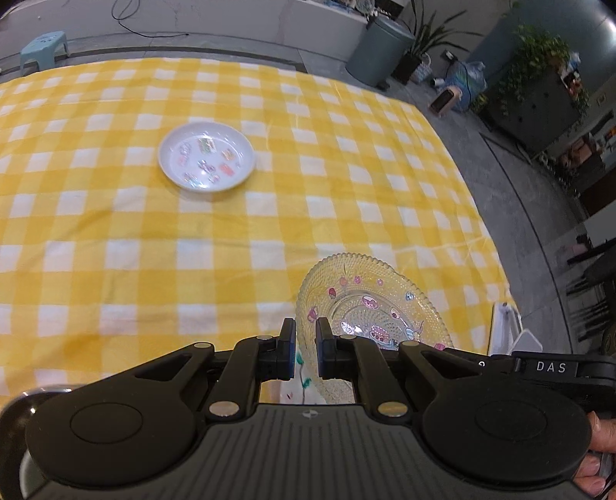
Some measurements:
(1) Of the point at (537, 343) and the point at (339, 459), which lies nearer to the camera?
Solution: point at (339, 459)
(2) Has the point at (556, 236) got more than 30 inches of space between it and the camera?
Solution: Yes.
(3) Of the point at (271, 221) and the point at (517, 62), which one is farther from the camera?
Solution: point at (517, 62)
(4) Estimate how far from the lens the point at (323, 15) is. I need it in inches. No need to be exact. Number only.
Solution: 44
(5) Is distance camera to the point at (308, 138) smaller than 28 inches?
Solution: Yes.
